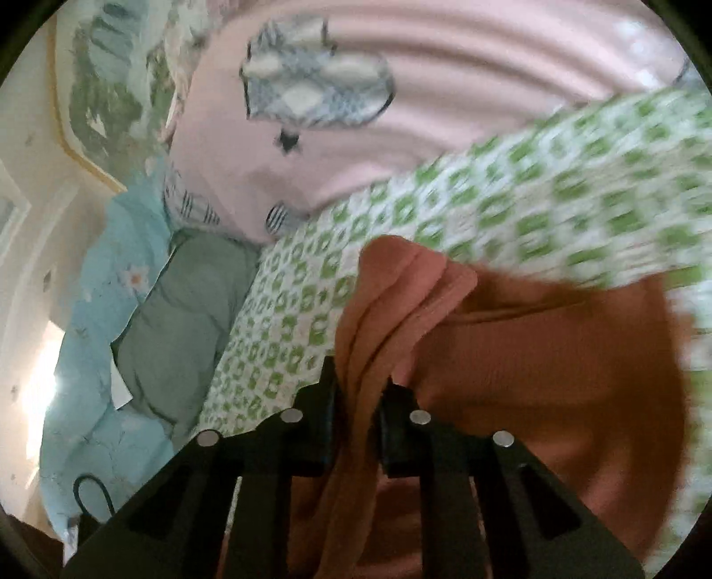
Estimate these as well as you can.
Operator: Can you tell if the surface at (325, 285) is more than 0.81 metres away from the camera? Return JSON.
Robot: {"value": false}
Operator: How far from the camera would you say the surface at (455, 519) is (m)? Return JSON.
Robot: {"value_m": 0.042}
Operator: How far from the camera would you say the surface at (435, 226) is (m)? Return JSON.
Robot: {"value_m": 0.283}
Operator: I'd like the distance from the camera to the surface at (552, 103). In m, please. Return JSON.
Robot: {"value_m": 0.176}
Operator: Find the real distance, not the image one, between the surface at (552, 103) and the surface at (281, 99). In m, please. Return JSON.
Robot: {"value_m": 0.320}
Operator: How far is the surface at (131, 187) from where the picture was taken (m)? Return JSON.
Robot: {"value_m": 0.641}
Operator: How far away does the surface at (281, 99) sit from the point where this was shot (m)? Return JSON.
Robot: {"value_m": 0.277}
